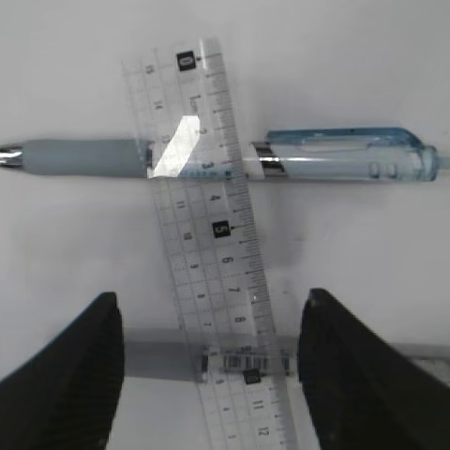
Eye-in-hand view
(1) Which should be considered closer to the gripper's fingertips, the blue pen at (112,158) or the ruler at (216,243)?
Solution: ruler
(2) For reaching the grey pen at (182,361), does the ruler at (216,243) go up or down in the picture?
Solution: down
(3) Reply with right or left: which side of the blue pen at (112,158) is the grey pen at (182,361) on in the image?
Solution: right
